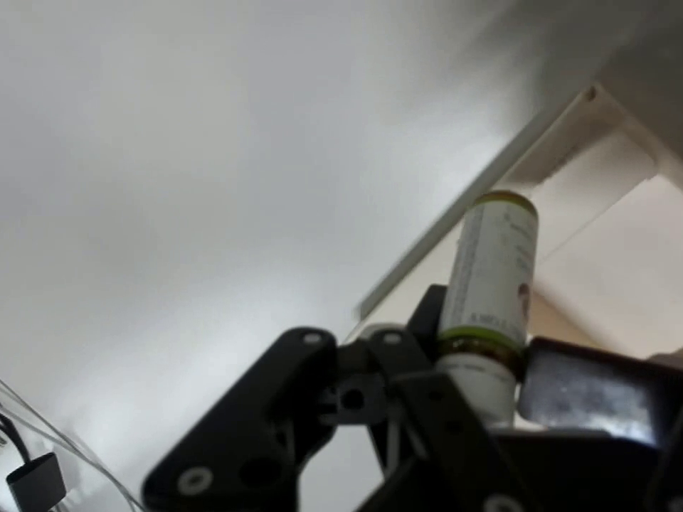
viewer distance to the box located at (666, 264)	20.7 centimetres
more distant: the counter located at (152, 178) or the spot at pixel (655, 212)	The counter located at (152, 178)
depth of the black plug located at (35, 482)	65.2 centimetres
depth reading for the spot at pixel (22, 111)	33.7 centimetres
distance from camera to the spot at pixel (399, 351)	11.5 centimetres
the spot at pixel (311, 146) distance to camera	25.9 centimetres
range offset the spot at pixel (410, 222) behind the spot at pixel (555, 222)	6.7 centimetres
